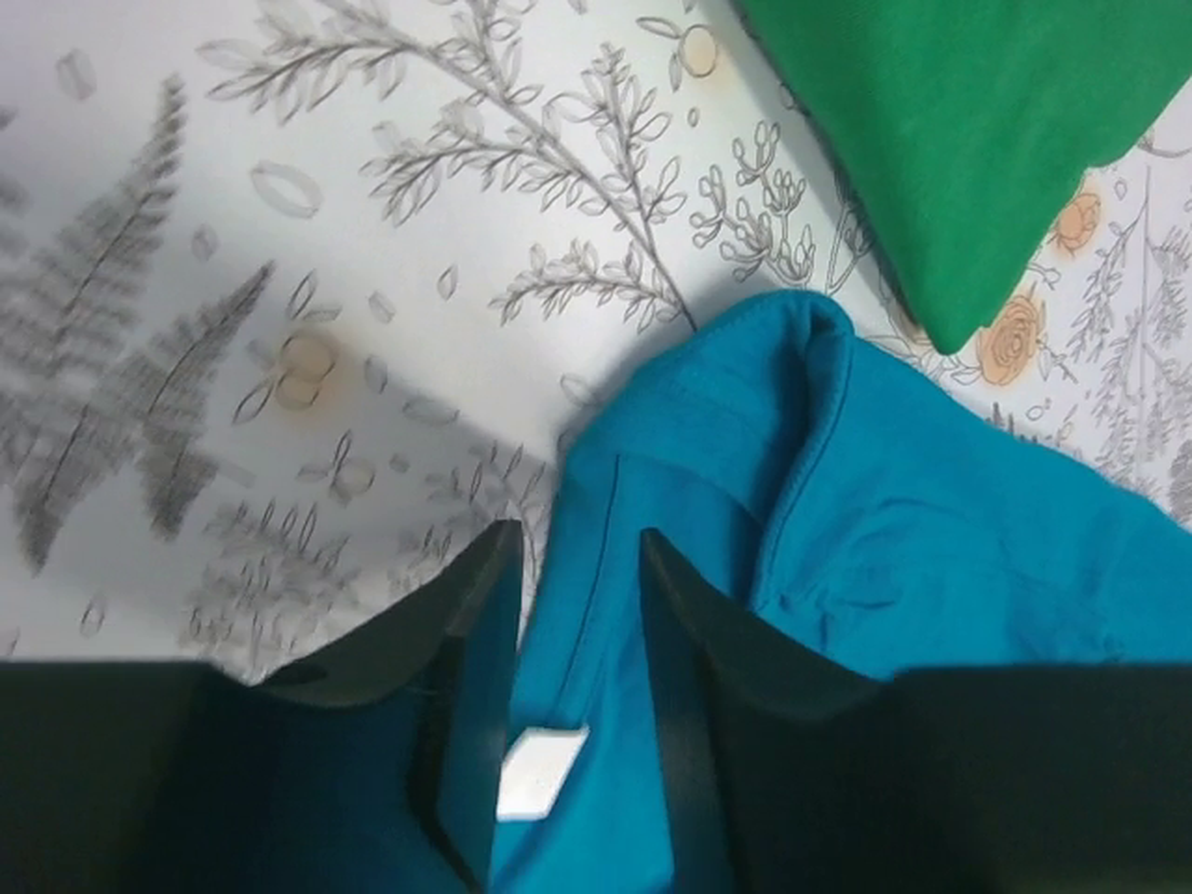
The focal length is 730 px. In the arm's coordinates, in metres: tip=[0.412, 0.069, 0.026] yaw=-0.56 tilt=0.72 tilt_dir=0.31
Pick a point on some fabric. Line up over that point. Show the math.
Fabric: at (896, 544)
Where the gripper would land: (550, 521)
Gap right in the image ≈ 0.107 m
Gap up in the image ≈ -0.028 m
Image right, in the arm's axes = (cos(yaw), sin(yaw)) = (cos(-0.56), sin(-0.56)) = (0.847, -0.531)
Image up, in the arm's axes = (-sin(yaw), cos(yaw)) = (0.531, 0.847)
Move = gap right × image right + gap up × image up = 0.107 × (0.847, -0.531) + (-0.028) × (0.531, 0.847) = (0.076, -0.081) m
New position = tip + move = (0.412, 0.069) + (0.076, -0.081) = (0.488, -0.012) m
Distance to move = √(0.076² + (-0.081)²) = 0.111 m
Lined up before moving (within 0.02 m)? 0.111 ≥ 0.02, so no
